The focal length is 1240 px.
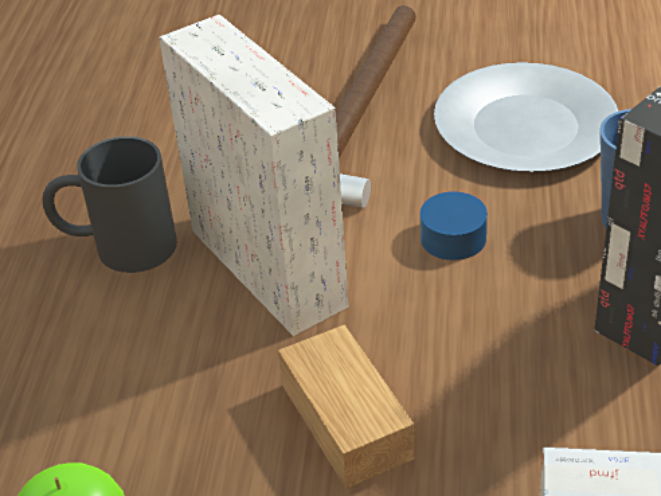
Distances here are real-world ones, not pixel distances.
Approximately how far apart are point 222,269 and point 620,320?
0.345 metres

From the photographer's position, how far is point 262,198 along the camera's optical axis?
0.946 m

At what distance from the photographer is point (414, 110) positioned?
1245 mm

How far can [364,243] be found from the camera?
1.098 m

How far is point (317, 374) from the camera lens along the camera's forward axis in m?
0.931

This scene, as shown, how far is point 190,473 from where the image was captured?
3.018 feet

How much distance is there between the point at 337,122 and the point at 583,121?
242 mm

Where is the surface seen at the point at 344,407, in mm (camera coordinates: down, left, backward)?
(117, -10, -905)

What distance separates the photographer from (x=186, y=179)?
1.078 m

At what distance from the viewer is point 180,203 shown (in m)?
1.155

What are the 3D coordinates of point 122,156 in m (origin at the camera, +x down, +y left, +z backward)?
(-0.079, 0.179, -1.087)

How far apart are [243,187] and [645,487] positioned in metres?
0.383

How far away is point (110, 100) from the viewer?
4.222ft

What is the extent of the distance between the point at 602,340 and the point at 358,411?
0.225m
